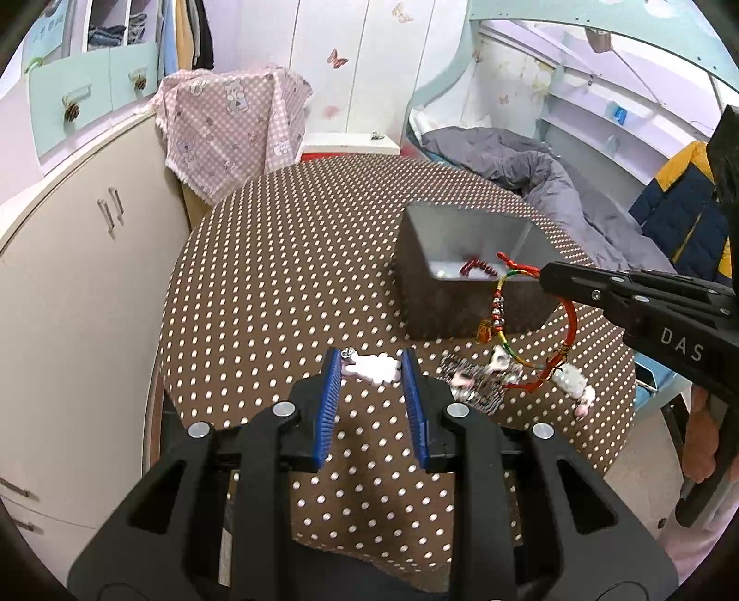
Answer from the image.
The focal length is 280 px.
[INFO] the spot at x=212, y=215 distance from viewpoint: 296 millimetres
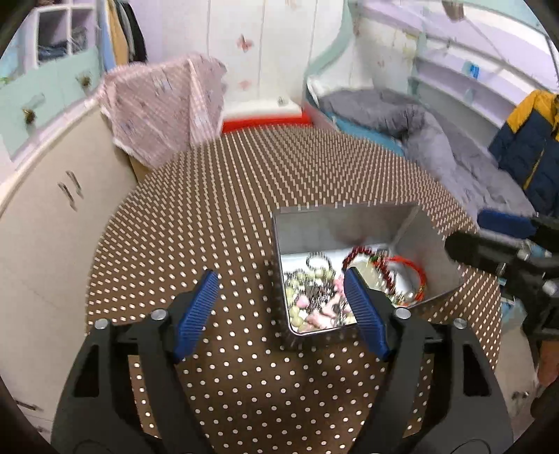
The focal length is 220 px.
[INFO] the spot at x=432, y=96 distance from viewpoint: 1400 millimetres
